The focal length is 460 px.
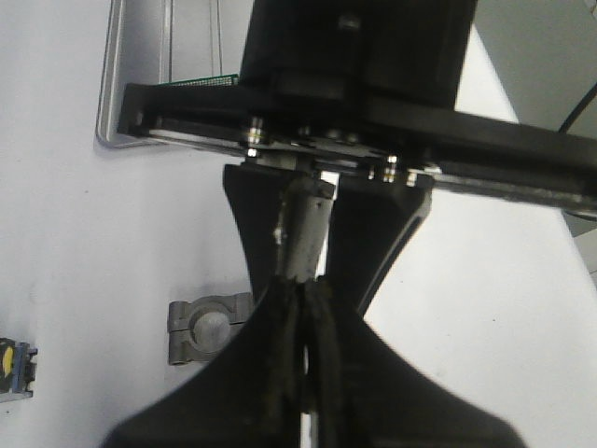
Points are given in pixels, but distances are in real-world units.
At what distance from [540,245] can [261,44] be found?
258mm

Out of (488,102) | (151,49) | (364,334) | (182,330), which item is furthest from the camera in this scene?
(151,49)

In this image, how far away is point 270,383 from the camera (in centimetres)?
6.8

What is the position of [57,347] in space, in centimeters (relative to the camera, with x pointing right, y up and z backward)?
(-15.3, -9.1, -29.3)

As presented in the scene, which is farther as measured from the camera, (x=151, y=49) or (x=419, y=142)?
(x=151, y=49)

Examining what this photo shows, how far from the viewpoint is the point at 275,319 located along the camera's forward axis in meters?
0.09

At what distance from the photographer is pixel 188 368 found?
28.1 centimetres

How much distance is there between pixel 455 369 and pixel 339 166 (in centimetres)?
18.4

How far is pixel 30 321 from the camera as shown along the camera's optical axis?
0.30 metres

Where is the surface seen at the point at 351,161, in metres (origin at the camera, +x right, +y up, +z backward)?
(0.016, 0.013, -0.140)

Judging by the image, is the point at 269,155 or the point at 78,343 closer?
the point at 269,155

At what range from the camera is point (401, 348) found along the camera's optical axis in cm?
28.0

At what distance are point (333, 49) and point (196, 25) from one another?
35.3 cm

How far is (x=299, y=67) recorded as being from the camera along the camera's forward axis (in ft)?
0.37

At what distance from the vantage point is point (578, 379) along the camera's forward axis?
266 millimetres

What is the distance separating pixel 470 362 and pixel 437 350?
1.9cm

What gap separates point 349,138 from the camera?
0.12 metres

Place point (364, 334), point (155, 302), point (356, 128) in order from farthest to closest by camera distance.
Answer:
point (155, 302), point (356, 128), point (364, 334)

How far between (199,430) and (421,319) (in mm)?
255

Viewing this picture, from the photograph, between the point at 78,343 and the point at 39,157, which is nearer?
the point at 78,343

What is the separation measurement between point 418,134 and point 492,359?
0.699ft

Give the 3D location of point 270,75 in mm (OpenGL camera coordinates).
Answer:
(-8, 34, -121)

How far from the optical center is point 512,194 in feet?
0.42
